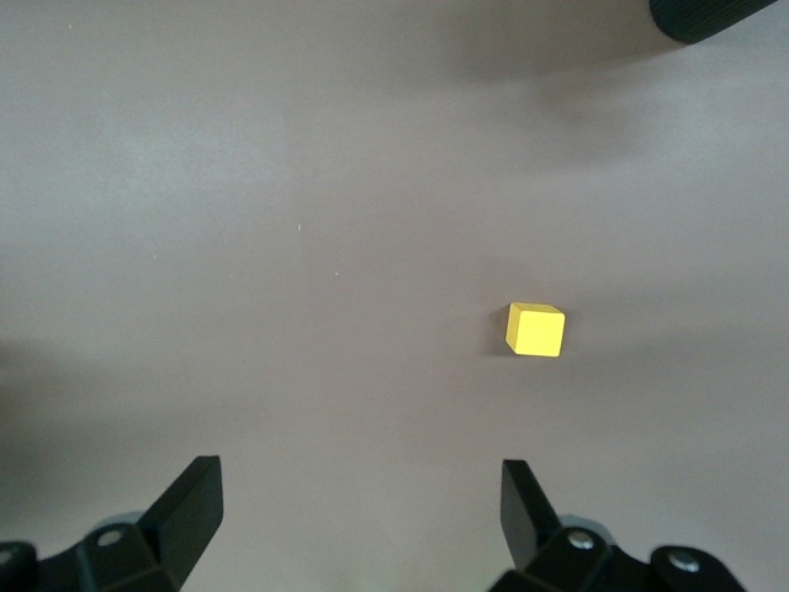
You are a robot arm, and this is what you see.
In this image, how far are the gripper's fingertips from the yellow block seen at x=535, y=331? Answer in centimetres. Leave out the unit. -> 38.9
